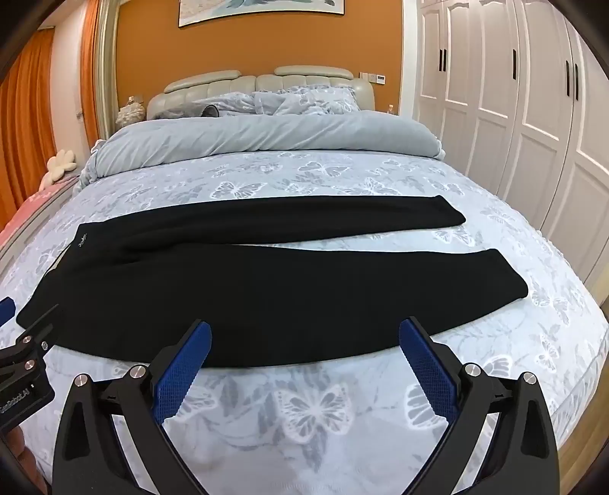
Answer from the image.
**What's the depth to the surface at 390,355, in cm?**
The camera is 21.7 cm from the surface at 390,355.

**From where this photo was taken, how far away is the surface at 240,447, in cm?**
Roughly 14.3 cm.

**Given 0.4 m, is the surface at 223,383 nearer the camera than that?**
Yes

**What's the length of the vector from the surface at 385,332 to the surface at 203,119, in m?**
Roughly 1.144 m in a straight line.

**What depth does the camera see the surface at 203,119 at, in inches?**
I'd say 35.5 in.

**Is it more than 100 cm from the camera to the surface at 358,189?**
No

